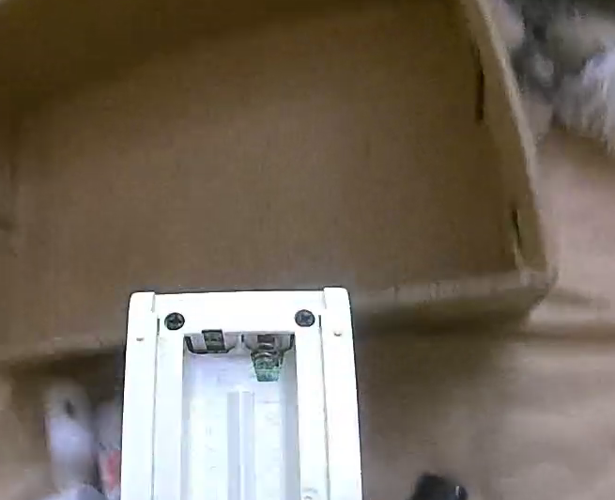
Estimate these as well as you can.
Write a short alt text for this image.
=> Wrist-camera view of a white gripper-like device beside an open brown box on a tan surface.
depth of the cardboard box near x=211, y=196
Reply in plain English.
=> About 277 millimetres.
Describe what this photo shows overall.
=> A white device with two dark screws and a recessed opening reaches in from the bottom of the frame. Beyond it is an open brown box that looks empty, set on a tan surface. Blurry pale and grey items sit at the upper right, with a few more indistinct objects along the bottom edge.
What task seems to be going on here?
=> It may be picking up items and putting them in a box, though nothing is clearly being held, so the task isn't certain.
